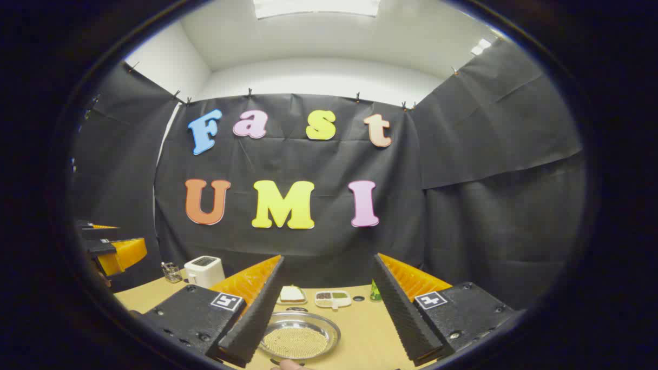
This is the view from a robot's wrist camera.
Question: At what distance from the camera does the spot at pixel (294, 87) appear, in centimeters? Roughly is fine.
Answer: Maybe 144 cm.

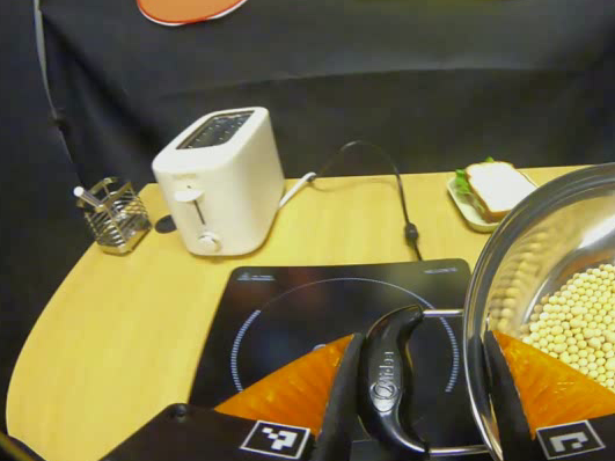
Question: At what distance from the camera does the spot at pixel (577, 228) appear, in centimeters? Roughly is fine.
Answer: Maybe 17 cm.

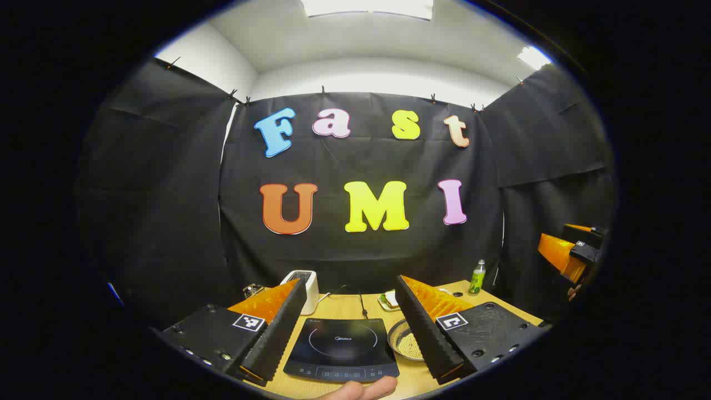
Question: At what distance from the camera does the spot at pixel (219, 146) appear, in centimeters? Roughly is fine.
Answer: Maybe 77 cm.

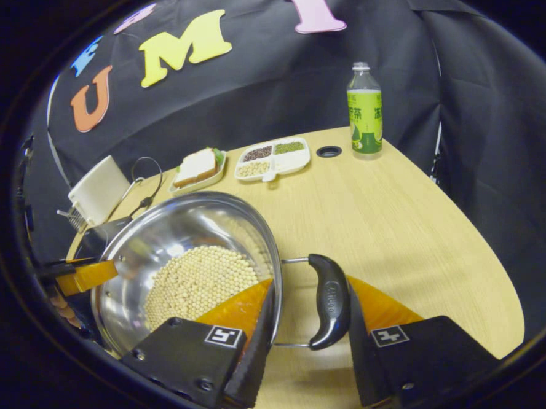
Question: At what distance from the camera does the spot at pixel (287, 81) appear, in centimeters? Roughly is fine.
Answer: Maybe 53 cm.

